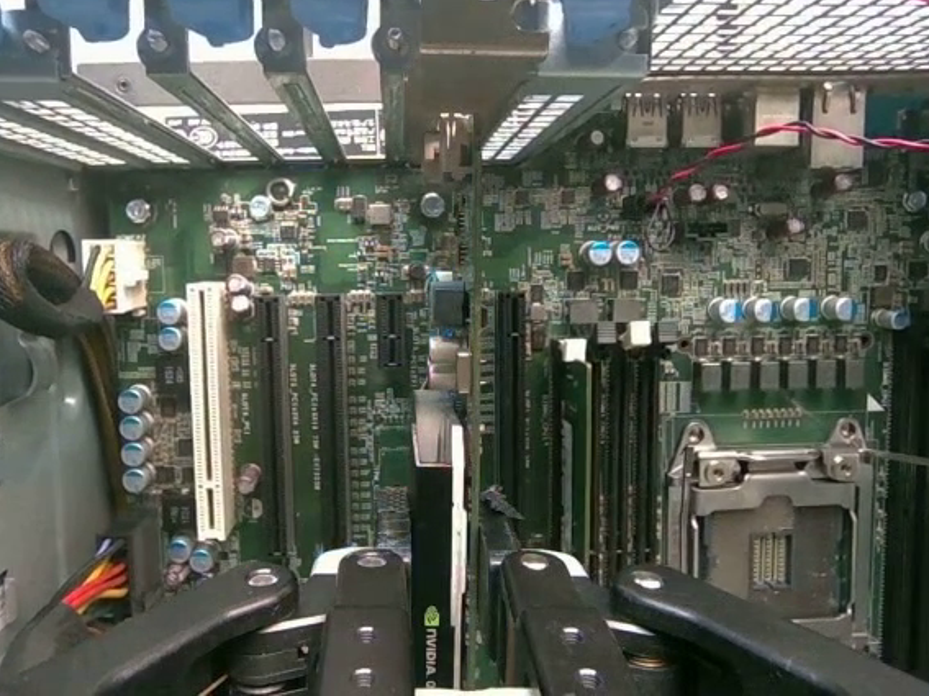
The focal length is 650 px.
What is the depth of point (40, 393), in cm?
18.8
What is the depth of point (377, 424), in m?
0.23
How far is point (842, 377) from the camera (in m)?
0.23
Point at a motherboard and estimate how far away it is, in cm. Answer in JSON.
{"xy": [659, 356], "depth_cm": 22.2}
